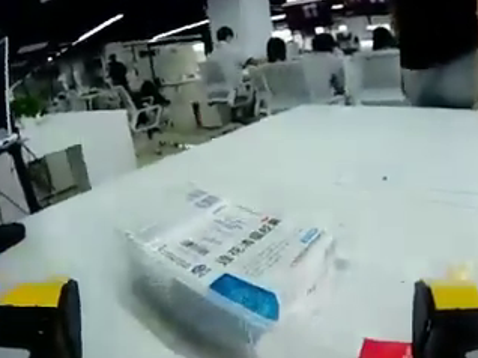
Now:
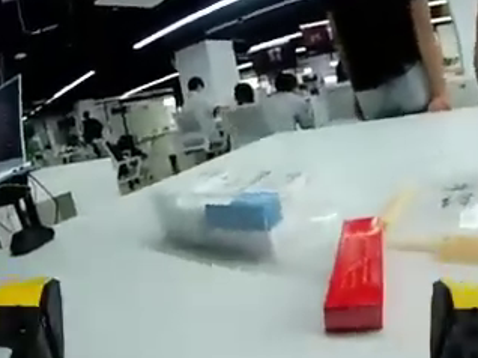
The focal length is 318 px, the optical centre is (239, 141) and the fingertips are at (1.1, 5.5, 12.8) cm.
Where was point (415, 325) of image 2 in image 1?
out of view
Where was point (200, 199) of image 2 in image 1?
[169, 266]
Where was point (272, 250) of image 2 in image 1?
out of view
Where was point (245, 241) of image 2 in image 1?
[222, 338]
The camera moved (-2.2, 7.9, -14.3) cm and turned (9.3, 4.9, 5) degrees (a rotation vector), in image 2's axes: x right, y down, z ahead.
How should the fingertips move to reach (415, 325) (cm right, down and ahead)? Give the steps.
Match in image 1: out of view, so can't triangulate
Estimated depth ≈ 16.3 cm
Right of the camera ≈ 11.8 cm
Down from the camera ≈ 12.4 cm
Offset = (right, down, depth) - fingertips = (11.8, 12.4, 16.3) - (1.1, 5.5, 12.8) = (10.7, 6.9, 3.5) cm
Would the fingertips close on that exact spot? no
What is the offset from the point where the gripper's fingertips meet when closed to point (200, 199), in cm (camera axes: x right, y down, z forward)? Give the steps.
Match in image 1: (169, 266)
Lens distortion: noticeable, but triangulation still works here
Corrected for the turn = (169, 266) rotated by (-9.3, -4.9, -5) degrees = (147, 342)
Shift in y = 342 - 199 = 143 px
Pixels from centre = 342 - 141 = 201 px
Depth = (focal length · move down - pixels from centre · move ahead) / shift = (318 · 7.9 - 201 · (-14.3)) / 143 = (2512.2 - (-2874.3)) / 143 = 5386.5 / 143 = 37.7 cm
Right of the camera = (x - centre x) · depth / focal length = (200 - 239) · 37.7 / 318 = -4.6 cm
Down from the camera = (y - centre y) · depth / focal length = (199 - 141) · 37.7 / 318 = 6.9 cm
Offset = (right, down, depth) - fingertips = (-4.6, 6.9, 37.7) - (1.1, 5.5, 12.8) = (-5.7, 1.4, 24.9) cm
Would the fingertips close on that exact spot? no
